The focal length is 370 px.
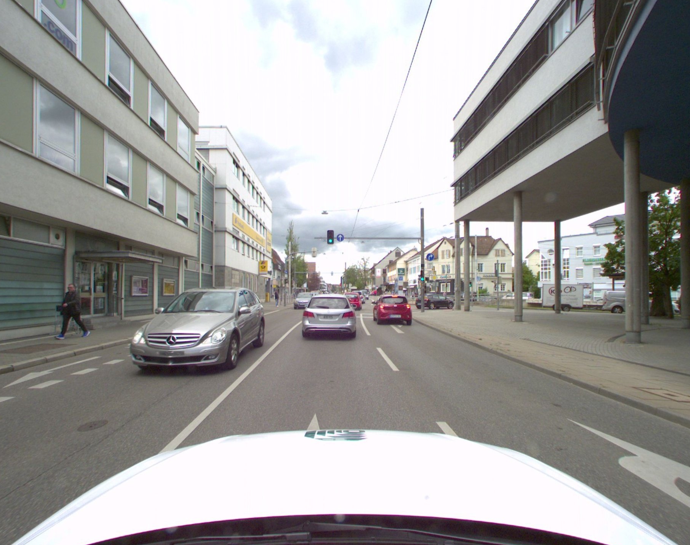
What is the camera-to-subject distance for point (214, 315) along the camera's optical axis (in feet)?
25.7

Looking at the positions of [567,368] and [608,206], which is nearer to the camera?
[567,368]

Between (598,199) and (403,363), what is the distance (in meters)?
20.7

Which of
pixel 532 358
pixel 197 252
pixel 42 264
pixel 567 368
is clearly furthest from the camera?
pixel 197 252

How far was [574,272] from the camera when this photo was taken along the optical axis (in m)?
58.0

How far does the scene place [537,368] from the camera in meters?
7.77

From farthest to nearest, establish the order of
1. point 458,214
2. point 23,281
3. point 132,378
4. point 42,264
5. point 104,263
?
point 458,214 → point 104,263 → point 42,264 → point 23,281 → point 132,378

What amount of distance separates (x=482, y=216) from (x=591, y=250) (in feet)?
130

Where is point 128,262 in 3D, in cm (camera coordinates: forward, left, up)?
(1552, 930, 43)

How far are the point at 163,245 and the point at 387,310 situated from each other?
11.9 metres

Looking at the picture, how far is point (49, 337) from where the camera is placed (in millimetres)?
11058

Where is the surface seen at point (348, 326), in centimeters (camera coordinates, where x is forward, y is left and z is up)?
(1144, -7, -167)

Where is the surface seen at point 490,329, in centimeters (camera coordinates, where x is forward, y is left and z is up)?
(1597, -619, -243)

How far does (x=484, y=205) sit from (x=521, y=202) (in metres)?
2.09

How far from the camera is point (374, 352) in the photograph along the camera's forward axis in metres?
9.31

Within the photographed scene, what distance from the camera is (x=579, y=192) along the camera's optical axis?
68.8 ft

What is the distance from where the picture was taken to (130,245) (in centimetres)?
1748

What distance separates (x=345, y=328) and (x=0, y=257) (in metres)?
10.3

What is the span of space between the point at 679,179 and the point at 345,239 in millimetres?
18652

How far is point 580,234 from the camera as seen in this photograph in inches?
2269

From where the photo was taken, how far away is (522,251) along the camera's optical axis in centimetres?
2016

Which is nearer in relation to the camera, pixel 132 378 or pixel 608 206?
pixel 132 378

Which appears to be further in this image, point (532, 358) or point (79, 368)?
point (532, 358)
